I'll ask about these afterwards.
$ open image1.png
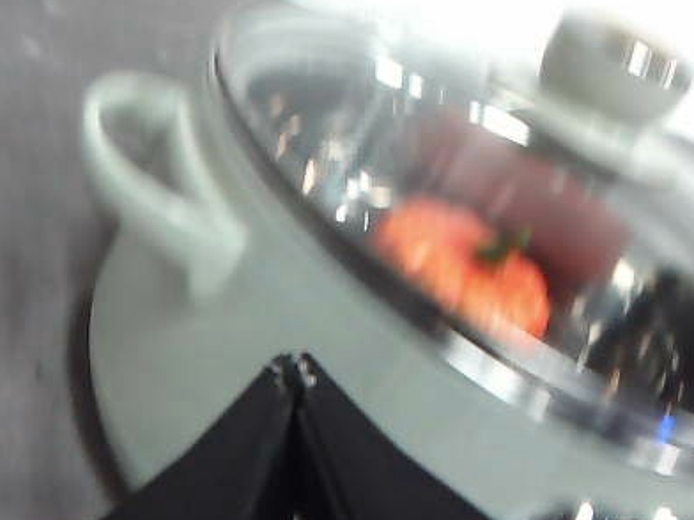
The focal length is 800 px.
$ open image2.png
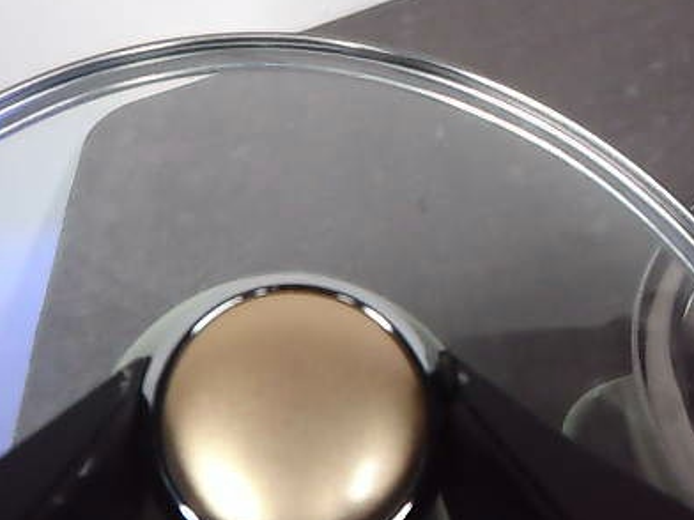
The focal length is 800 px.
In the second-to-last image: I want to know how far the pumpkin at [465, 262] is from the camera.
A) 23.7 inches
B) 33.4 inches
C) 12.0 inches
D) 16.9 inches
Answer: C
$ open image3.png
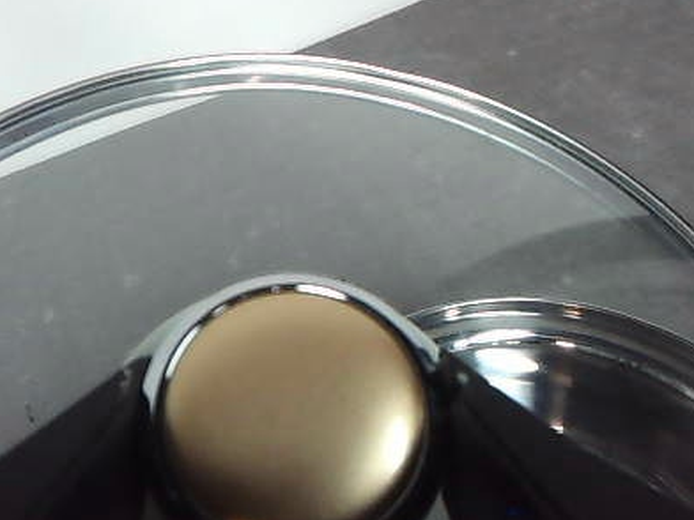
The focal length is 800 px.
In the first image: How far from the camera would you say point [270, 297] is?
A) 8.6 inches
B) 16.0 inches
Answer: A
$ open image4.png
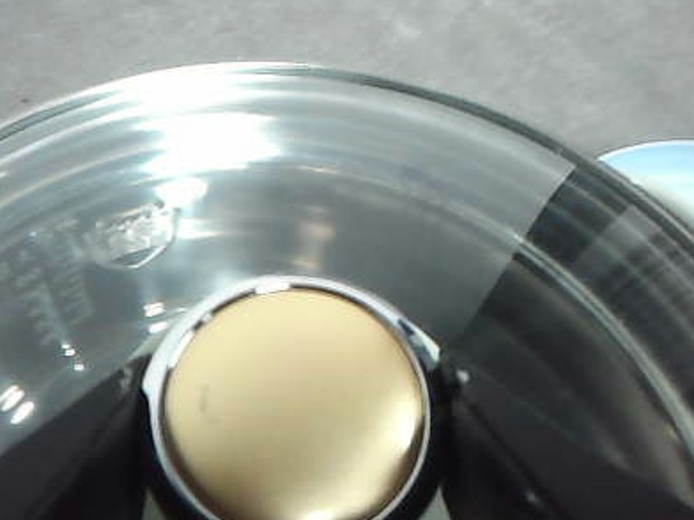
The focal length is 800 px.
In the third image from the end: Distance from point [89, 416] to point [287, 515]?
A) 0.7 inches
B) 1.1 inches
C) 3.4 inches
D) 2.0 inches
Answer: B
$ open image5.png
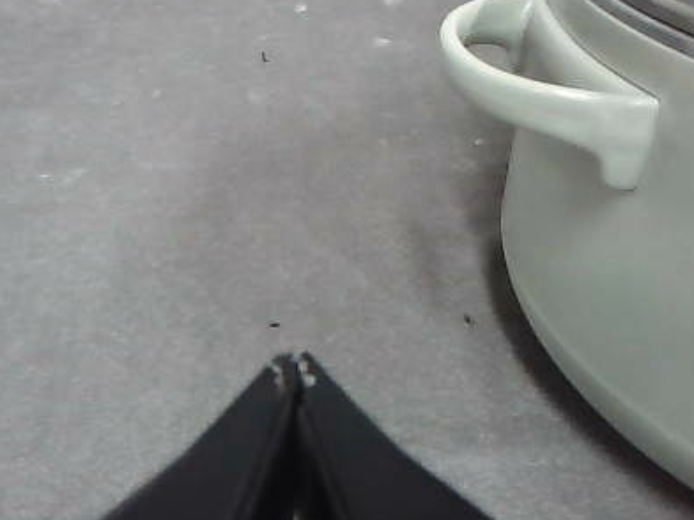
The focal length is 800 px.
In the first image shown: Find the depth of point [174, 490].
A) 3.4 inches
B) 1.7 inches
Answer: A
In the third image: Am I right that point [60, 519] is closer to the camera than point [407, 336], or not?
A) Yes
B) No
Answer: A
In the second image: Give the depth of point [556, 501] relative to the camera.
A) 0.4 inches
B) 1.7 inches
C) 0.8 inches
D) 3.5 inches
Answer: D
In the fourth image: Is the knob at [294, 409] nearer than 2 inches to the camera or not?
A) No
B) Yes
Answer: A
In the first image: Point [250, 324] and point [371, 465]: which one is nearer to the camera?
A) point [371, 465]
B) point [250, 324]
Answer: A
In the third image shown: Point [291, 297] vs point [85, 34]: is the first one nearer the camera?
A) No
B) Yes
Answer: B
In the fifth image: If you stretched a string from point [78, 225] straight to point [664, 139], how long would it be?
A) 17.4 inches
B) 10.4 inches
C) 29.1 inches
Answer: B
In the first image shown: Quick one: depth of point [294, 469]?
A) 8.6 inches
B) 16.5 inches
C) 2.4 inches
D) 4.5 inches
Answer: D
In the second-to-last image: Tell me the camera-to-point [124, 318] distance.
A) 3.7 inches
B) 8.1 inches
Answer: B
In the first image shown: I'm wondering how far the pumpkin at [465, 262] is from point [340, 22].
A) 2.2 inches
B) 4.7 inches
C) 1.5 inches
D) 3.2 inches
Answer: B
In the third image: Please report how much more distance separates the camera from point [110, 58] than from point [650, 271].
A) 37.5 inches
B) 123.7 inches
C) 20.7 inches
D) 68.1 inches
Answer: C
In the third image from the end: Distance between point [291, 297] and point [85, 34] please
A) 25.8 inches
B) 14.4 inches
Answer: A
